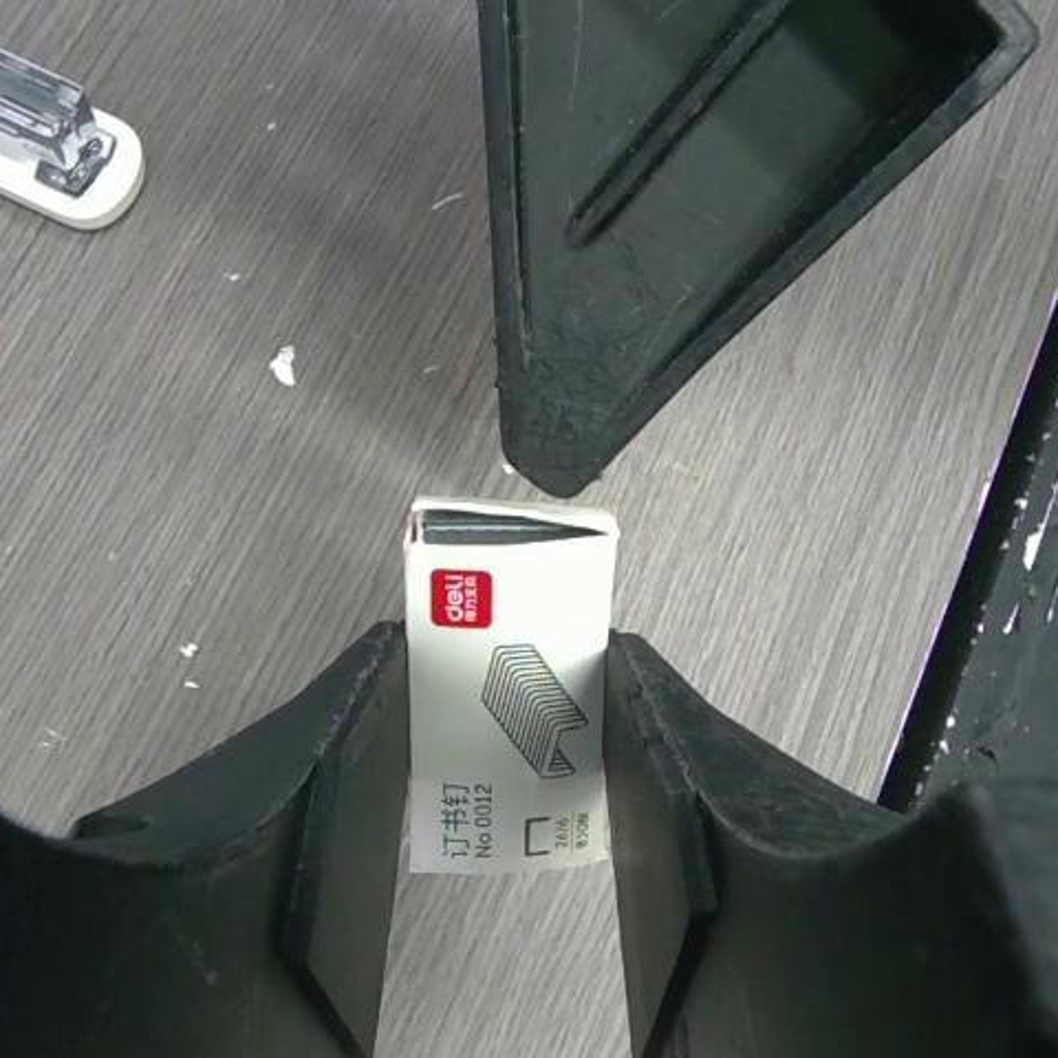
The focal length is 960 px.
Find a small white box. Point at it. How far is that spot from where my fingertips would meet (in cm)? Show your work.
Where the fingertips would meet: pixel (504, 649), depth ≈ 14.9 cm
Small white box: pixel (510, 563), depth ≈ 13.2 cm
Ahead = object depth - fingertip depth = 13.2 - 14.9 = -1.7 cm
Right of the fingertips ≈ 0.1 cm
Down from the fingertips ≈ -1.4 cm
Straight-line distance = √(ahead² + right² + down²) = √((-1.7)² + 0.1² + (-1.4)²) = 2.2 cm
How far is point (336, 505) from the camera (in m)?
0.241
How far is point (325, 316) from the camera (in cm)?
24.9
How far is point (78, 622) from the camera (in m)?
0.225
